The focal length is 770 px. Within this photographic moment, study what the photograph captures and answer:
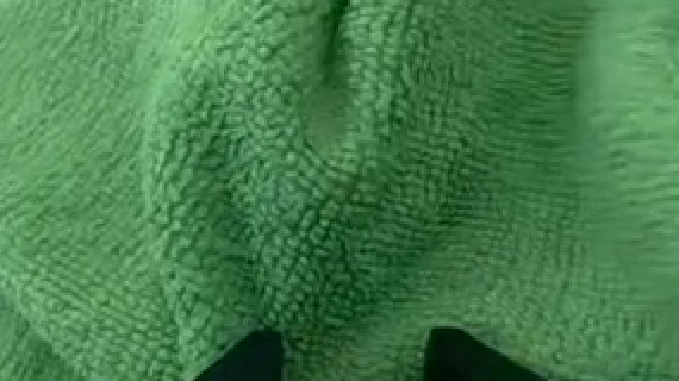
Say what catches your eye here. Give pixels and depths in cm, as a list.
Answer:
- pinched ridge (329, 177): 11.0 cm

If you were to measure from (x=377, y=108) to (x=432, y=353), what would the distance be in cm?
3.6

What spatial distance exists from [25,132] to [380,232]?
0.072m

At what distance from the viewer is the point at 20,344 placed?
0.128 meters

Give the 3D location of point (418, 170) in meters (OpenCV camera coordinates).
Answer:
(0.012, -0.003, 0.117)

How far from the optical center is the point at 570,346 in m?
0.106

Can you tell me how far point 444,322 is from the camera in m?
0.114

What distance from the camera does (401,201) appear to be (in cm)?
11.6

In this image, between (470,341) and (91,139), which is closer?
(470,341)

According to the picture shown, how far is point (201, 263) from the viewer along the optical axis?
115 millimetres

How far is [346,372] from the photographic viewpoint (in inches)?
4.38

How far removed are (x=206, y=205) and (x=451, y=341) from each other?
0.135 ft

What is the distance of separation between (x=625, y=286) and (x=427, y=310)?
28 mm

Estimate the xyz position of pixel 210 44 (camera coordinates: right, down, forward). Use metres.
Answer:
(-0.019, -0.022, 0.115)

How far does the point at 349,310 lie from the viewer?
0.114m

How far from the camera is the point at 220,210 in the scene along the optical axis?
115 mm
